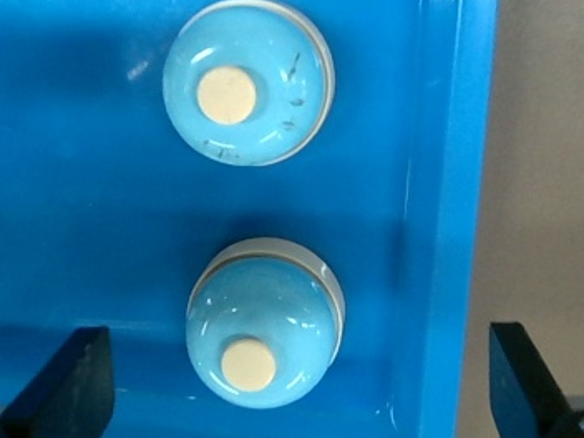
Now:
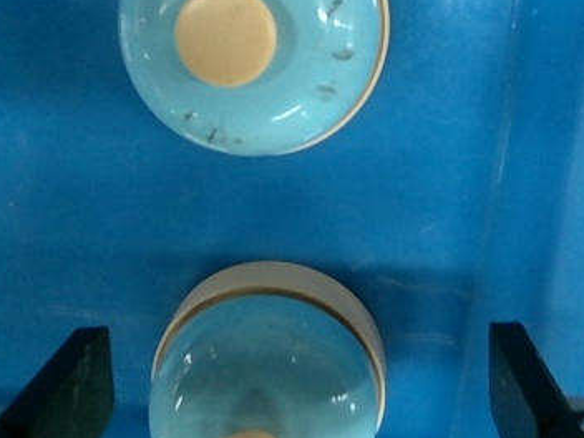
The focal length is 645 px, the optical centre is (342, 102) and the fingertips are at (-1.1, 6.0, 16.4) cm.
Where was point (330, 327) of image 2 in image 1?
[302, 277]
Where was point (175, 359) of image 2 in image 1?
[201, 299]
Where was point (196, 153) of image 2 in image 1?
[212, 165]
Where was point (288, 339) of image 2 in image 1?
[274, 283]
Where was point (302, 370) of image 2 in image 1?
[285, 304]
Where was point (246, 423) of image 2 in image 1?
[247, 334]
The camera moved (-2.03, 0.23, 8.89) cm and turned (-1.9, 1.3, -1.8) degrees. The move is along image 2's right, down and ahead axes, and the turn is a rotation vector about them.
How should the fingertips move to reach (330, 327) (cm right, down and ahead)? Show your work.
Same point in image 1: (302, 277)
Lens distortion: small
Corrected for the turn = (302, 277) rotated by (1.9, -1.3, 1.8) degrees = (283, 253)
Shift in y = 253 - 327 = -74 px
Pixels from centre = 253 - 102 = 151 px
Depth = (focal length * move down - pixels from centre * move ahead) / shift = (645 * 0.23 - 151 * 8.89) / (-74) = (148.35 - 1342.39) / (-74) = -1194.04 / (-74) = 16.1 cm
Right of the camera = (x - centre x) * depth / focal length = (330 - 342) * 16.1 / 645 = -0.3 cm
Down from the camera = (y - centre y) * depth / focal length = (327 - 102) * 16.1 / 645 = 5.6 cm
From the fingertips = (right, down, depth) - fingertips = (-0.3, 5.6, 16.1) - (-1.1, 6.0, 16.4) = (0.8, -0.4, -0.3) cm
If I closed now, would that point be between the fingertips? yes
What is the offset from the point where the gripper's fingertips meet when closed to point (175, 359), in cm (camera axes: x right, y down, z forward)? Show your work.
Same point in image 1: (201, 299)
Lens distortion: small
Corrected for the turn = (201, 299) rotated by (1.9, -1.3, 1.8) degrees = (181, 272)
Shift in y = 272 - 359 = -87 px
Pixels from centre = 272 - 102 = 170 px
Depth = (focal length * move down - pixels from centre * move ahead) / shift = (645 * 0.23 - 170 * 8.89) / (-87) = (148.35 - 1511.3) / (-87) = -1362.95 / (-87) = 15.7 cm
Right of the camera = (x - centre x) * depth / focal length = (175 - 342) * 15.7 / 645 = -4.1 cm
Down from the camera = (y - centre y) * depth / focal length = (359 - 102) * 15.7 / 645 = 6.3 cm
From the fingertips = (right, down, depth) - fingertips = (-4.1, 6.3, 15.7) - (-1.1, 6.0, 16.4) = (-3.0, 0.3, -0.7) cm
If I closed now, would that point be between the fingertips? maybe
